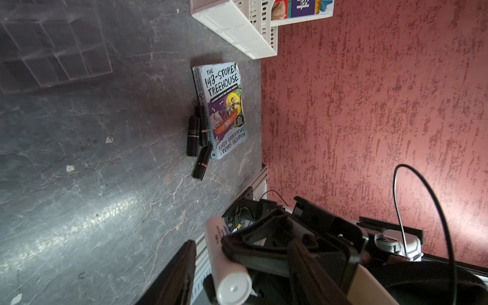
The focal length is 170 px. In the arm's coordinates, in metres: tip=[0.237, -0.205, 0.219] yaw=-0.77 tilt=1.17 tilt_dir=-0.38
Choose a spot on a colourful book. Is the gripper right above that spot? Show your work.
Colourful book: at (217, 78)
Going straight down, the gripper lands at: (239, 247)
Gap right in the picture ~ 0.255 m, after correcting for the viewing angle (in raw pixels, the point is left of the landing spot)
Gap up in the picture ~ 0.168 m
Picture right, in the arm's axes = (cos(yaw), sin(yaw)) = (cos(-0.77), sin(-0.77)) = (0.718, -0.696)
Picture up, in the arm's axes = (-sin(yaw), cos(yaw)) = (0.696, 0.718)
Move = gap right * picture right + gap up * picture up = 0.255 * (0.718, -0.696) + 0.168 * (0.696, 0.718) = (0.300, -0.057) m
New position = tip + move = (0.237, -0.205) + (0.300, -0.057) = (0.537, -0.262) m
Length of the move = sqrt(0.300**2 + (-0.057)**2) = 0.305 m
Lined up (within 0.02 m)? 0.305 >= 0.02, so no
